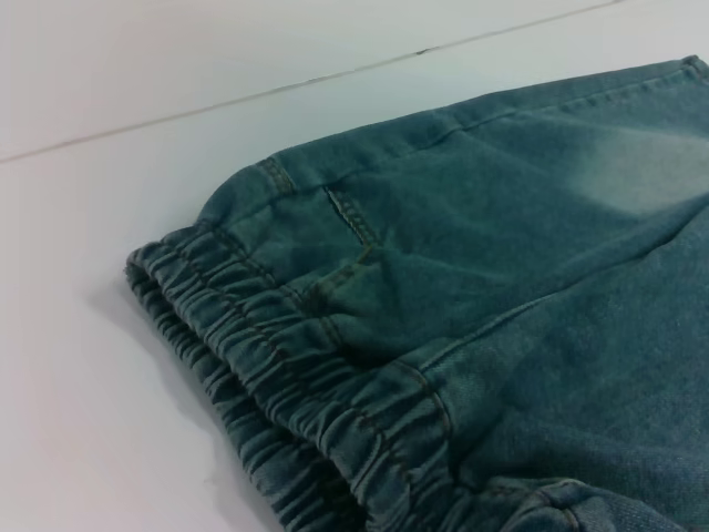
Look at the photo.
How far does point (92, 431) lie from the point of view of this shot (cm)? 24.2 centimetres
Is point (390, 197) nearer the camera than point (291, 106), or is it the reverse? point (390, 197)
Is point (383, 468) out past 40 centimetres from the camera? no
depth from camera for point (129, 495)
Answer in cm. 22.6 centimetres
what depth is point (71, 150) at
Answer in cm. 37.4 centimetres
